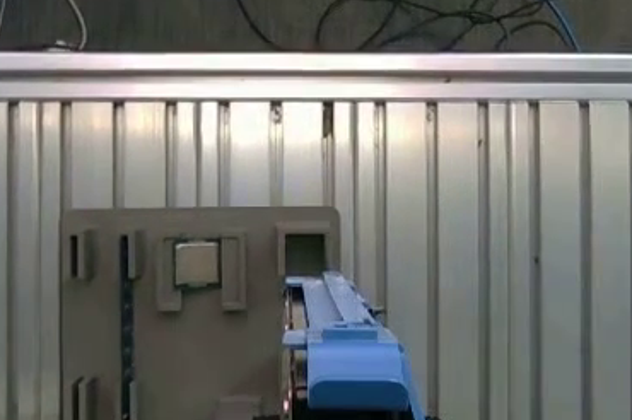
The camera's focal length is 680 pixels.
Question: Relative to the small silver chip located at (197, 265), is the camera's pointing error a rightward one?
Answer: yes

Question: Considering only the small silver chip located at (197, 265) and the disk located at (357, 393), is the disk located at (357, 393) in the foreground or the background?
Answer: the foreground

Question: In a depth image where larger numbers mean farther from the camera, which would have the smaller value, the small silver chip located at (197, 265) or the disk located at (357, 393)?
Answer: the disk

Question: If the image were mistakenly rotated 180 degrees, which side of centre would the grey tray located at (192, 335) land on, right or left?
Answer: right

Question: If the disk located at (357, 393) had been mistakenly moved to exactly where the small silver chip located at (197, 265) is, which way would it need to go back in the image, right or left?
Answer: right

